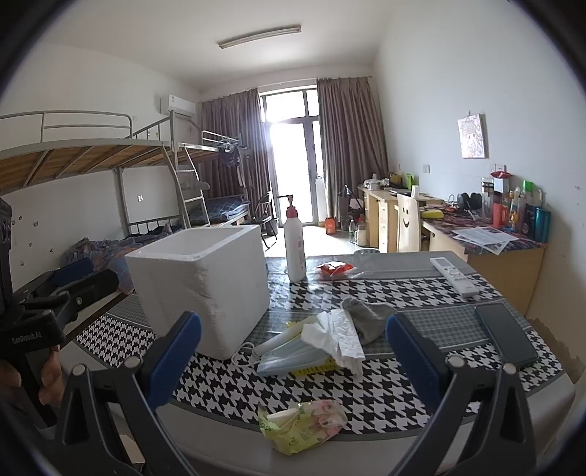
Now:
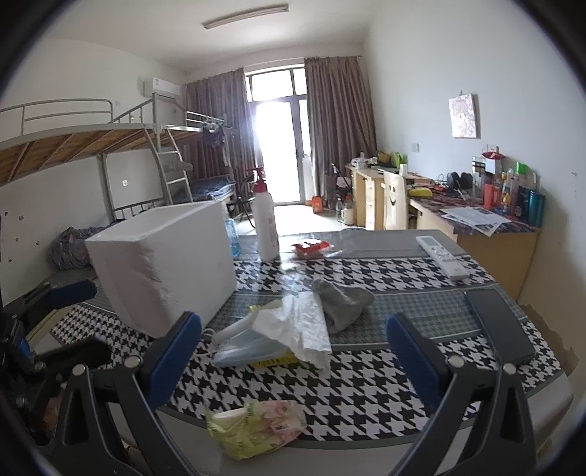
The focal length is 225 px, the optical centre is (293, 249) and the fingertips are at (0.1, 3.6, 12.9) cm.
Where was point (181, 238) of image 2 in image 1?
[230, 259]
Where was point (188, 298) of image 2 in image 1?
[232, 314]
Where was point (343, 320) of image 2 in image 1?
[371, 333]
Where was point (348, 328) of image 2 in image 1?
[376, 340]
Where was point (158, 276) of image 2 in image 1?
[209, 293]
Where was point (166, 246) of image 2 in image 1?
[218, 266]
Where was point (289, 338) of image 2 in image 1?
[331, 347]
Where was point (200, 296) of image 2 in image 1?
[241, 312]
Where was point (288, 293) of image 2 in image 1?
[319, 310]
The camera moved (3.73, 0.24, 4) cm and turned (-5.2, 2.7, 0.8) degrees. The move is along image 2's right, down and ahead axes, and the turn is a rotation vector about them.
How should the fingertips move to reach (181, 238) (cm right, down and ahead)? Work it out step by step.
Same point in image 1: (230, 259)
Lens distortion: too large to triangulate
Depth ≈ 25.1 cm
Right of the camera ≈ -13.8 cm
Down from the camera ≈ -1.4 cm
Offset = (right, down, depth) − fingertips = (-13.8, -1.4, 25.1) − (0.1, 3.6, 12.9) = (-13.9, -5.0, 12.2) cm
If I closed now, would that point be between the fingertips? no
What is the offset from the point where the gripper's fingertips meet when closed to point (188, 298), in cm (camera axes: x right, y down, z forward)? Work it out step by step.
Same point in image 1: (232, 314)
Lens distortion: too large to triangulate
Depth ≈ 26.6 cm
Right of the camera ≈ -13.7 cm
Down from the camera ≈ 6.3 cm
Offset = (right, down, depth) − fingertips = (-13.7, 6.3, 26.6) − (0.1, 3.6, 12.9) = (-13.8, 2.7, 13.7) cm
If I closed now, would that point be between the fingertips? no
